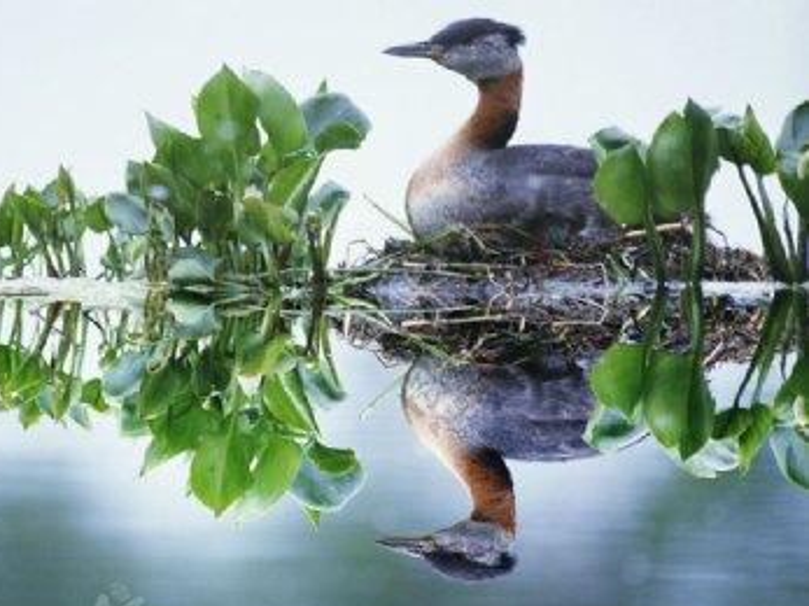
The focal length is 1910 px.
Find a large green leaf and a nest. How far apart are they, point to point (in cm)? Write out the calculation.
Large green leaf: pixel (681, 161), depth ≈ 133.6 cm
Nest: pixel (542, 299), depth ≈ 135.2 cm
Difference in the image plane ≈ 13.6 cm
Depth difference = 135.2 - 133.6 = 1.6 cm
Straight-line distance = √(difference in the image plane² + depth difference²) = √(13.6² + 1.6²) = 13.7 cm
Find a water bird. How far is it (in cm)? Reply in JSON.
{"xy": [490, 157], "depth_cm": 145.7}
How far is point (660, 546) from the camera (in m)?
2.14
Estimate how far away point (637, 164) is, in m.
1.34
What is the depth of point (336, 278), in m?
1.35
